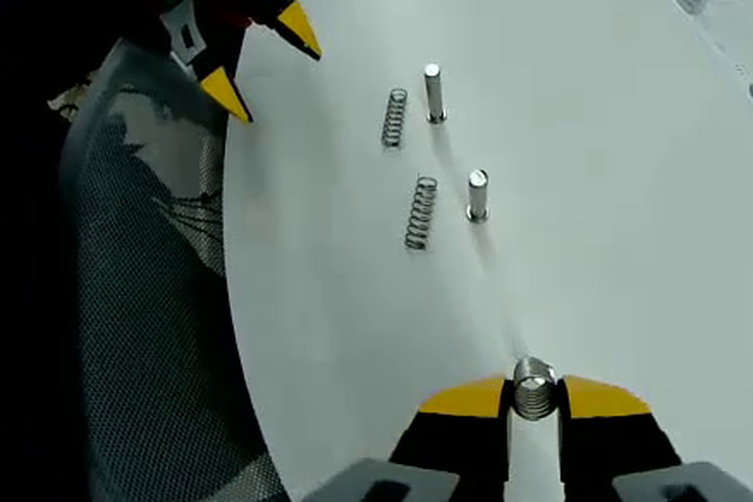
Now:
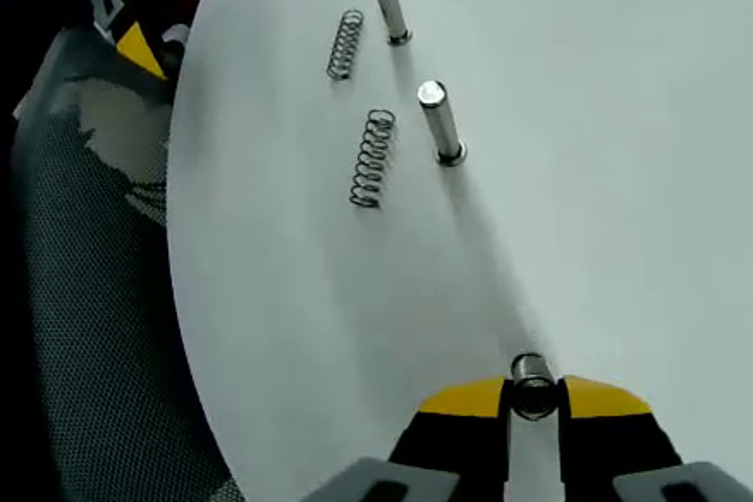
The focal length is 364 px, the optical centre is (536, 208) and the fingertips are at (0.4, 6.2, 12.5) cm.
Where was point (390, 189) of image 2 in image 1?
[433, 236]
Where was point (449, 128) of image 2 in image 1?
[482, 198]
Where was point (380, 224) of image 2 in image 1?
[426, 262]
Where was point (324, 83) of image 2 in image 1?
[377, 146]
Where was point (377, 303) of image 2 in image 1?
[422, 320]
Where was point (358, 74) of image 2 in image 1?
[404, 143]
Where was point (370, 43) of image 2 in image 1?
[413, 118]
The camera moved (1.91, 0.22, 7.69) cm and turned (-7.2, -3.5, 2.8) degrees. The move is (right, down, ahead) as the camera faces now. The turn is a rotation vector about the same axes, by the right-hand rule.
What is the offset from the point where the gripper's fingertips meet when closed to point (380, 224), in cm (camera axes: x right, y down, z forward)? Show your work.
Match in image 1: (426, 262)
Lens distortion: small
Corrected for the turn = (426, 262) rotated by (7.2, 3.5, -2.8) degrees = (453, 220)
Disparity in x = 453 - 380 = 73 px
Pixels from centre = 453 - 536 = -83 px
Depth = (focal length × move right - pixels from centre × move ahead) / disparity = (364 × 1.91 - (-83) × 7.69) / 73 = (695.24 - (-638.27)) / 73 = 1333.51 / 73 = 18.3 cm
Right of the camera ≈ -8.3 cm
Down from the camera ≈ 0.9 cm
From the fingertips = (right, down, depth) - fingertips = (-8.3, 0.9, 18.3) - (0.4, 6.2, 12.5) = (-8.7, -5.3, 5.8) cm
Would closing now pinch that exact spot? no
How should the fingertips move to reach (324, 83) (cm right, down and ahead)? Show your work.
Match in image 1: (377, 146)
Lens distortion: too large to triangulate
Estimated depth ≈ 19.4 cm
Right of the camera ≈ -13.6 cm
Down from the camera ≈ -8.0 cm
From the fingertips = (right, down, depth) - fingertips = (-13.6, -8.0, 19.4) - (0.4, 6.2, 12.5) = (-14.0, -14.2, 6.9) cm
Would closing now pinch that exact spot? no
